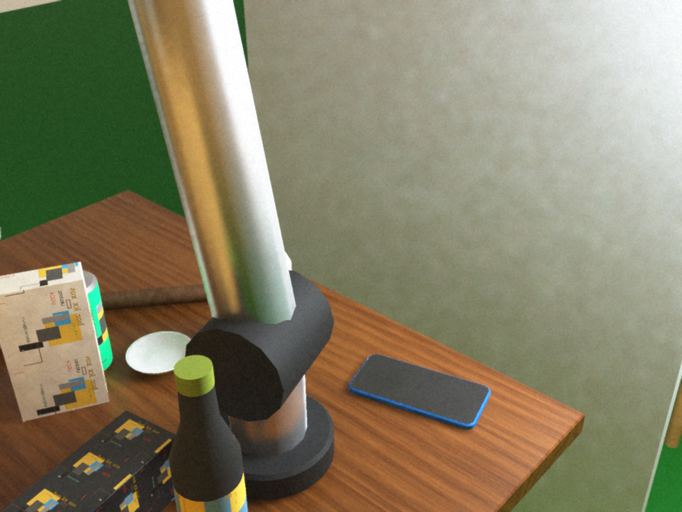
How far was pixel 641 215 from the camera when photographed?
1094 mm

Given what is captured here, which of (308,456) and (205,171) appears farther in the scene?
(308,456)

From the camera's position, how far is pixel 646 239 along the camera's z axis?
110.2 cm

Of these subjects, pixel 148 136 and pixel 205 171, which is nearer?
pixel 205 171

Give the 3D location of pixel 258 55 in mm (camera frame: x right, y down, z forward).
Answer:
(-158, -383, 1500)

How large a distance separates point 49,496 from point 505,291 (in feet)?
2.71

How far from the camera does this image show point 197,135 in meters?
0.63

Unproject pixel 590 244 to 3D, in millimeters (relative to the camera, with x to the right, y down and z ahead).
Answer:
(370, -17, 1167)

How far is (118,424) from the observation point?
78.3 cm

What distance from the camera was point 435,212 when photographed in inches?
53.25

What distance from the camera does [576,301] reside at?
1.23 m

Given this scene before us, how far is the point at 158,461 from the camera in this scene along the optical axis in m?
0.75

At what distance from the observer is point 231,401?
74.4 cm

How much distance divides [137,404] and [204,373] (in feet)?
1.15

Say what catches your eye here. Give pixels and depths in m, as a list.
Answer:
- bowl (157,352): 0.993 m
- bottle (204,446): 0.626 m

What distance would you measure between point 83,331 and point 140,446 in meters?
0.17

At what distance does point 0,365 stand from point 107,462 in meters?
0.32

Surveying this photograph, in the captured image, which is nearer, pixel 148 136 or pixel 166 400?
pixel 166 400
